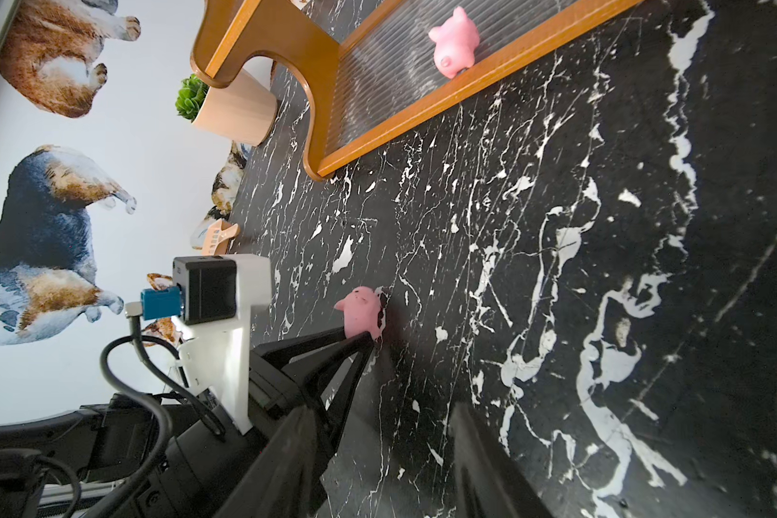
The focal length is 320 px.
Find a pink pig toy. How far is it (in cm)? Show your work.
Position in the image: (456, 37)
Edge pixels: (440, 26), (471, 66)
Size in the image = √((471 − 440)² + (66 − 26)²) = 51 px
Real size ≈ 3.8 cm
Distance = focal length × real size / size in the image = 320 × 3.8 / 51 = 23.8 cm
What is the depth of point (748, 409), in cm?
12.2
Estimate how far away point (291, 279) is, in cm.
41.6
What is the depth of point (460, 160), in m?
0.261
